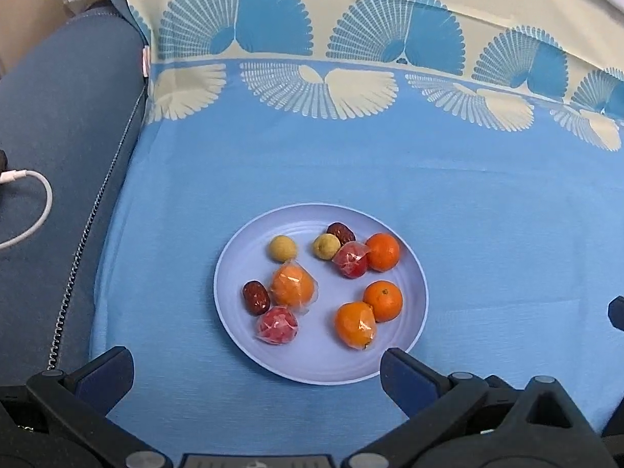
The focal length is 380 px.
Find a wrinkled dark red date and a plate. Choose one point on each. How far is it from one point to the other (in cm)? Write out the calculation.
Wrinkled dark red date: at (258, 301), depth ≈ 34.4 cm
Plate: at (317, 359), depth ≈ 32.3 cm
Difference across the image ≈ 7.2 cm
Depth difference = 34.4 - 32.3 = 2.1 cm
Total distance = √(difference across the image² + depth difference²) = √(7.2² + 2.1²) = 7.5 cm
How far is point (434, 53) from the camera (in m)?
0.596
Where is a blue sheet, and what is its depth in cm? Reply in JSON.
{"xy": [535, 225], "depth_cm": 41.6}
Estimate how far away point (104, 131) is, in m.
0.430
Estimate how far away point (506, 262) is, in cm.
38.3
